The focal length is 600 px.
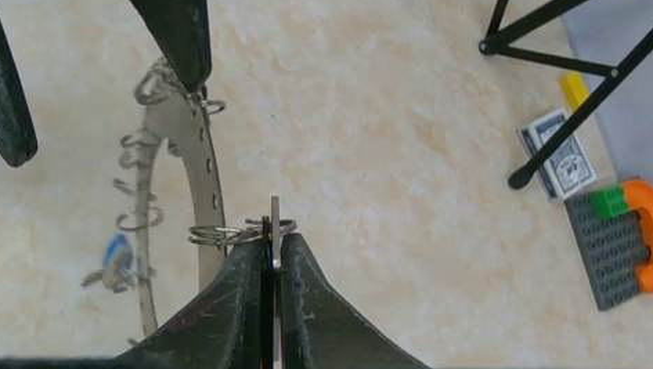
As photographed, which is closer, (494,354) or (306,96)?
(306,96)

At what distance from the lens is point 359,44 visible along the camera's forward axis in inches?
23.43

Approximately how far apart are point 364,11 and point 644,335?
485mm

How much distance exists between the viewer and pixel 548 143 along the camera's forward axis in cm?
61.1

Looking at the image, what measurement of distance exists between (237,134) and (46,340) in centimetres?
22.1

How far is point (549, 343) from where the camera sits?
638mm

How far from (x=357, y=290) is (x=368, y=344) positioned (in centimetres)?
46.8

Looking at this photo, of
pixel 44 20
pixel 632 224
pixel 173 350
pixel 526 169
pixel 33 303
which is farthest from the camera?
pixel 632 224

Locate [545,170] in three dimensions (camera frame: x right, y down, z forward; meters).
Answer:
(0.236, -0.016, 0.661)

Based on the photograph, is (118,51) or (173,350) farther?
(118,51)

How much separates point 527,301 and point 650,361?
19.1 cm

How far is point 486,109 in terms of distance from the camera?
2.159 feet

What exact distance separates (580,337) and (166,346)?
66.5 cm

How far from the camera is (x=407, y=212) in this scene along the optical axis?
0.58 m

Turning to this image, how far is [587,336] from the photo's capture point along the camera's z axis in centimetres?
66.5

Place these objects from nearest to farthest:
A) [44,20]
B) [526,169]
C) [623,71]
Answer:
[44,20], [623,71], [526,169]

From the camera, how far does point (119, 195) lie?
18.16 inches

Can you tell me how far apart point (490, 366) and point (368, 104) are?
0.28 m

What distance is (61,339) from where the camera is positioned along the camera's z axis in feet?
1.39

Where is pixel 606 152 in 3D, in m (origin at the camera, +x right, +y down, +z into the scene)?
(0.341, -0.040, 0.748)

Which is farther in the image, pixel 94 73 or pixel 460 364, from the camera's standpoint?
pixel 460 364

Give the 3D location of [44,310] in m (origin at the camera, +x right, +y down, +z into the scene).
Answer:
(-0.204, 0.091, 0.422)

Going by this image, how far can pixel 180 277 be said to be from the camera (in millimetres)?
471
